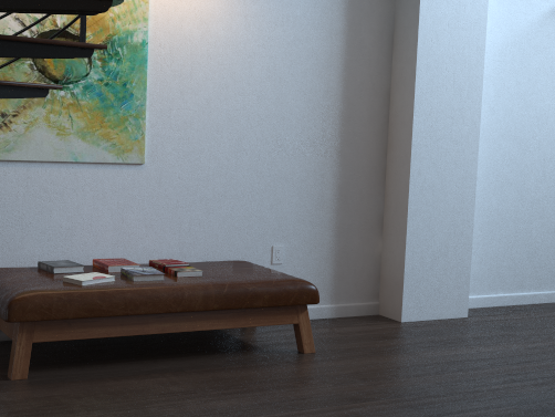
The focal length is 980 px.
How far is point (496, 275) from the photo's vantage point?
25.1 ft

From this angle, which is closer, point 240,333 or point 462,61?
point 240,333

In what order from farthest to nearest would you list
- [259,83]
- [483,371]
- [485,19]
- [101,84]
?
[485,19], [259,83], [101,84], [483,371]

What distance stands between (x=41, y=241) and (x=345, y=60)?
7.85 ft

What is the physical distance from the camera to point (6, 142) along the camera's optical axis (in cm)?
581

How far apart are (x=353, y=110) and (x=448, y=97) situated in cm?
68

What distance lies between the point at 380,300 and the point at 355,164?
40.3 inches

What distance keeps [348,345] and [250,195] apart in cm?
123

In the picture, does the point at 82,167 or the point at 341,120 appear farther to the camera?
the point at 341,120

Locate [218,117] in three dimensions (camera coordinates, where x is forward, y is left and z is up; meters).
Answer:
(6.42, 0.38, 0.59)

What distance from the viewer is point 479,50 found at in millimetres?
6980

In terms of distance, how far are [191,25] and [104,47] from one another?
5.81 feet

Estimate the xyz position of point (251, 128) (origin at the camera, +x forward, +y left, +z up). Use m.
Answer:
(6.54, 0.17, 0.53)

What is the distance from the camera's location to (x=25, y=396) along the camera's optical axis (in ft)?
15.7

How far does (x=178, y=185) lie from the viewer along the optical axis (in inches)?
250

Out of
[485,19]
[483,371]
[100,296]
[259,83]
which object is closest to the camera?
[100,296]

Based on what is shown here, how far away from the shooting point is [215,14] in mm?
6342

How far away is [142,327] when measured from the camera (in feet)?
17.7

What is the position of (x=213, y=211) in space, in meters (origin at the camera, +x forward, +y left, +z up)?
(6.47, 0.41, -0.02)

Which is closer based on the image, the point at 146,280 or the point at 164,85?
the point at 146,280

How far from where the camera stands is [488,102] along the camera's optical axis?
24.4ft

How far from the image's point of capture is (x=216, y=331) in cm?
638

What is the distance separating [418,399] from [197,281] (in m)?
1.45
